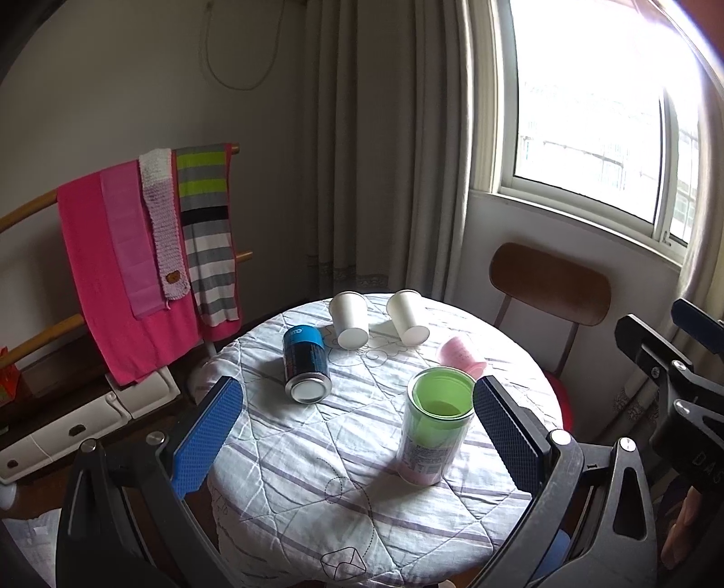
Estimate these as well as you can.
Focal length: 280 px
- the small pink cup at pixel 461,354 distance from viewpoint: 37.9 centimetres
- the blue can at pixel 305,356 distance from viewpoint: 36.4 centimetres
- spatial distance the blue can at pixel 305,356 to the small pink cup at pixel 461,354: 22.1 centimetres
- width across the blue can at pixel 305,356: 5.8 centimetres
